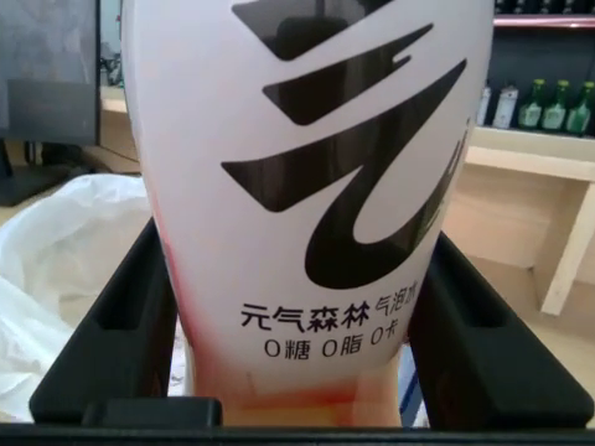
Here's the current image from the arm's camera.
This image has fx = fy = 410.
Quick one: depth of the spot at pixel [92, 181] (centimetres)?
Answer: approximately 43.3 centimetres
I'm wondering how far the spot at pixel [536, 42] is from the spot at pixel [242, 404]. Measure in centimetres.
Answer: approximately 212.6 centimetres
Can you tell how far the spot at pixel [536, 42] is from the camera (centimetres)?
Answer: approximately 179.3 centimetres
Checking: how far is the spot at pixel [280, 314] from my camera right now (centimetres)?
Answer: approximately 7.4 centimetres
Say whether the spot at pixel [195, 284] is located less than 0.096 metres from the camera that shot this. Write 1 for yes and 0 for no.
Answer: 1
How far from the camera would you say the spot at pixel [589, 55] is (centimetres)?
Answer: approximately 174.0 centimetres
